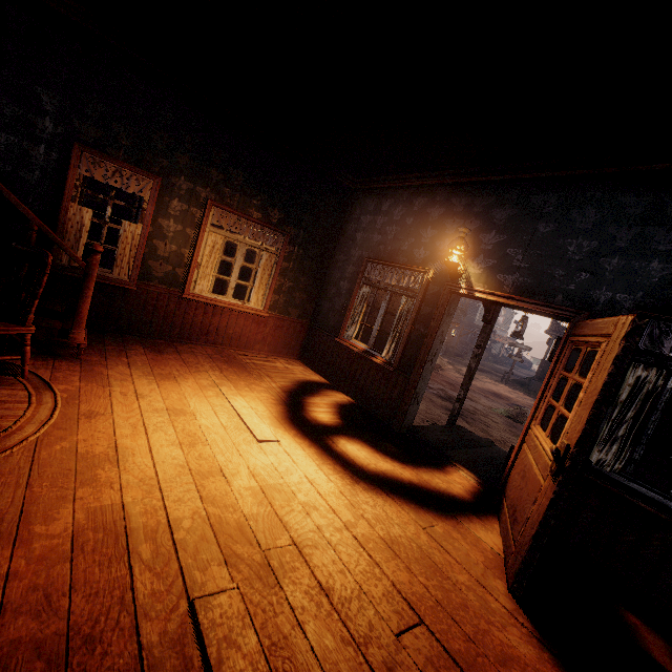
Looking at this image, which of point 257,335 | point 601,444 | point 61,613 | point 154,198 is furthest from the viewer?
point 257,335

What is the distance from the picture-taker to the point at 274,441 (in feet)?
11.7

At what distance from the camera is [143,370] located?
426 centimetres

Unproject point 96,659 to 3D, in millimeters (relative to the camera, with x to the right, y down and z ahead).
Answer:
(-983, 1327, 1377)

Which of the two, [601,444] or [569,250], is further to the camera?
[569,250]

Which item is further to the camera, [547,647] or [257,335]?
[257,335]

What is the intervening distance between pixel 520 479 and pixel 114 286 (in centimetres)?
586

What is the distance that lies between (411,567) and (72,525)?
7.21 feet

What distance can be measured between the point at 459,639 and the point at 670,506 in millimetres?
2229

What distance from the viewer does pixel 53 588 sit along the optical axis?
5.17ft

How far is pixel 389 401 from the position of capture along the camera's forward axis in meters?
5.28

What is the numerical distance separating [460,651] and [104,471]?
8.36ft

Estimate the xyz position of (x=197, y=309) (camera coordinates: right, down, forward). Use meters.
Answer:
(-2.41, -0.47, 5.87)

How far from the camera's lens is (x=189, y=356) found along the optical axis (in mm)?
5316

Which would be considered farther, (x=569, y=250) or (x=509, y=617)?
(x=569, y=250)

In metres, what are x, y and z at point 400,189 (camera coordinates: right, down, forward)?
(1.14, -2.58, 5.93)

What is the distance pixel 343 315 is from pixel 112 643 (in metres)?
5.50

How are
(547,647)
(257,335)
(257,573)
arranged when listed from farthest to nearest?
(257,335) > (547,647) > (257,573)

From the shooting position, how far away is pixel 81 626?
4.83 feet

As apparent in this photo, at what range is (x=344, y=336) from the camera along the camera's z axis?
634 centimetres

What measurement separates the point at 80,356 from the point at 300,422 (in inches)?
107

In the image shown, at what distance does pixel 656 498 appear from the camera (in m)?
2.86

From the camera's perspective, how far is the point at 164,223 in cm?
523
